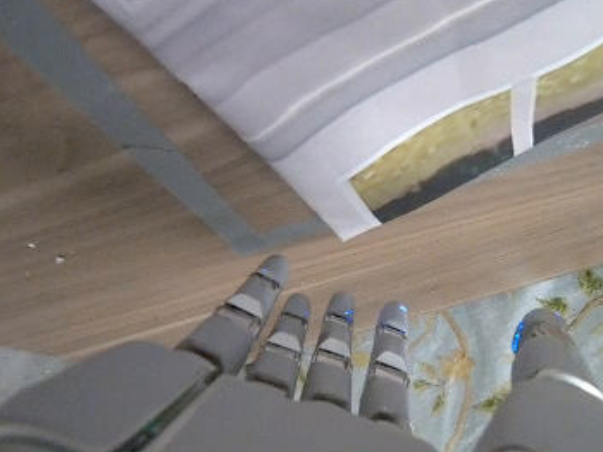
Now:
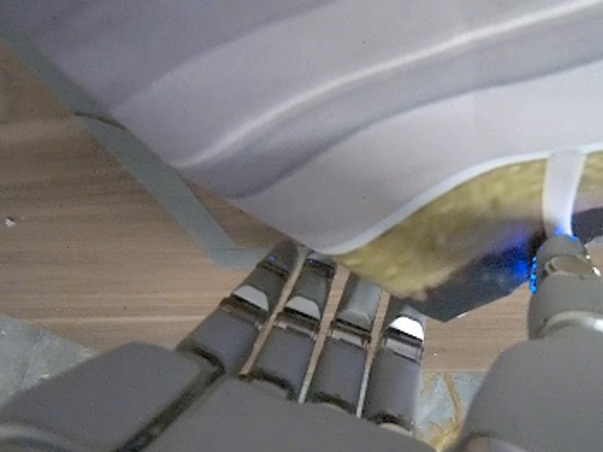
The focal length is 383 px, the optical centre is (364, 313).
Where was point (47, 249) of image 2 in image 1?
[90, 277]
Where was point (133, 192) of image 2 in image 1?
[168, 204]
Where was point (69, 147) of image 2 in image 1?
[116, 178]
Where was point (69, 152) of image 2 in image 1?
[116, 182]
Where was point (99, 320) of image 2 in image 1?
[132, 336]
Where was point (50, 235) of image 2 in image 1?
[94, 263]
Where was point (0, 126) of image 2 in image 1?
[59, 174]
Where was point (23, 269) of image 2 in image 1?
[66, 303]
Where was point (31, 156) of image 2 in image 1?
[83, 193]
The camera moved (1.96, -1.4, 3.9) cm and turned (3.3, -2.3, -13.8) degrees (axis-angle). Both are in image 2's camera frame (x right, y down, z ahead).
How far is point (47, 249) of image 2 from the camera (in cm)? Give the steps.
Match in image 1: (90, 277)
Lens distortion: small
Without the rotation = (90, 277) rotated by (-3.3, 2.3, 13.8) degrees = (128, 239)
Shift in x = 128 - 47 = 81 px
Pixels from centre = 128 - 364 = -236 px
Depth = (focal length · move right - pixels from centre · move ahead) / shift = (383 · 1.96 - (-236) · 3.9) / 81 = (750.68 - (-920.4)) / 81 = 1671.08 / 81 = 20.6 cm
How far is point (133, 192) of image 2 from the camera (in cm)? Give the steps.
Match in image 1: (168, 204)
Lens distortion: small, but non-square pixels can throw off triangulation
Depth ≈ 16.2 cm
